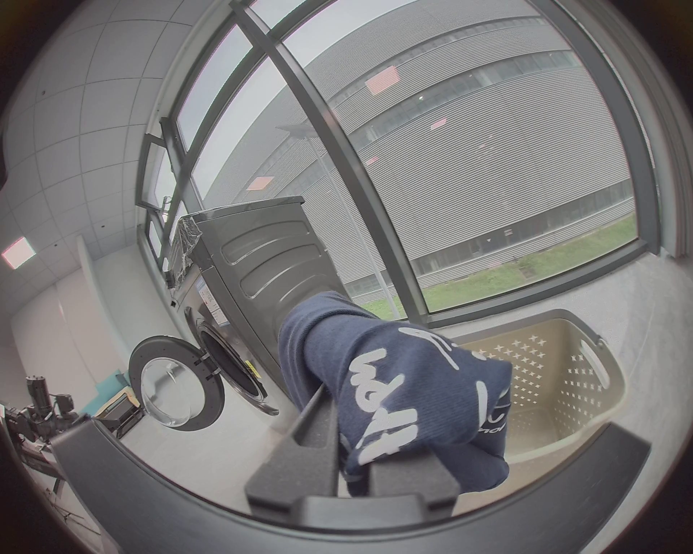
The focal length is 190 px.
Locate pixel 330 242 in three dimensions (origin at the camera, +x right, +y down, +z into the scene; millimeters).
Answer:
(-97, -192, 1066)

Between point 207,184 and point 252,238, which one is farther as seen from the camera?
point 207,184

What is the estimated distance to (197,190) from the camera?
146.3 cm

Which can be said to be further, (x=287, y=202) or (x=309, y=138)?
(x=309, y=138)

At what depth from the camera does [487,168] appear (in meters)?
0.616

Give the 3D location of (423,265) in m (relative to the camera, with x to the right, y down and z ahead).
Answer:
(0.389, -0.052, 0.919)

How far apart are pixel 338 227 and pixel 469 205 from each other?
2.178 feet

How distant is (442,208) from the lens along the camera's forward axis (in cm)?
77.3

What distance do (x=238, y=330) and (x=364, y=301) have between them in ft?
2.846

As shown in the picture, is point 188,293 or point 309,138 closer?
point 188,293

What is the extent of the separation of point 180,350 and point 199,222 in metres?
0.582

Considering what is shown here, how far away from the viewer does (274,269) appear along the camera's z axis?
44.1cm

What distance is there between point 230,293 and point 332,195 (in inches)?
30.58

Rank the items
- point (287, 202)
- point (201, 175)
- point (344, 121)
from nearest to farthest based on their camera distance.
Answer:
point (287, 202), point (344, 121), point (201, 175)

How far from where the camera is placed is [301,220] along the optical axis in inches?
22.70

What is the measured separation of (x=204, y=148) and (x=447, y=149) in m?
1.894

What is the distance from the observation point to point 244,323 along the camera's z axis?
0.341 m

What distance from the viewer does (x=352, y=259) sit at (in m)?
1.046

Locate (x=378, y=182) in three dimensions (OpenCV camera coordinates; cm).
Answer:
(15.0, -45.2, 84.2)

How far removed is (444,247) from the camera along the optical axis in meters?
0.840

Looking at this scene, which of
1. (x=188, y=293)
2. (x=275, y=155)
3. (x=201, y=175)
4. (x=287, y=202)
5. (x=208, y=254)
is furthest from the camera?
(x=201, y=175)

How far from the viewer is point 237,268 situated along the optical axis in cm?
36.2

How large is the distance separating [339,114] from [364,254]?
0.753 metres
